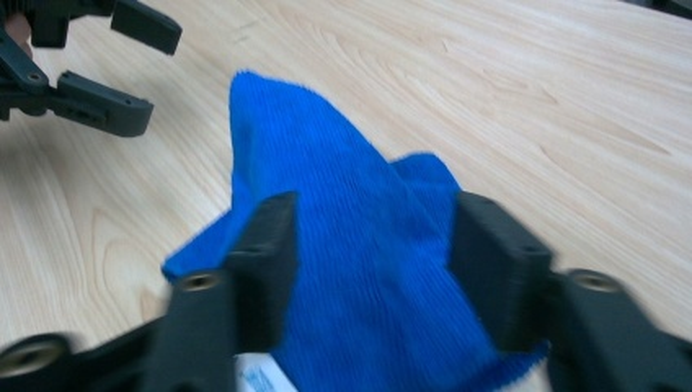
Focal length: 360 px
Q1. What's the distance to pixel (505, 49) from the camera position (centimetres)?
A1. 30.0 centimetres.

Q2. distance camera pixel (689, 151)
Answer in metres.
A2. 0.219 metres.

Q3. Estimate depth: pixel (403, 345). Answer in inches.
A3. 5.3 inches.

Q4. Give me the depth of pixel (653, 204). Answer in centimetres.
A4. 19.5 centimetres.

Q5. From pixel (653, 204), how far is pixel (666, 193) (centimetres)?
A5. 1.3 centimetres.

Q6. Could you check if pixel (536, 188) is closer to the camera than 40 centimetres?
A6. Yes.

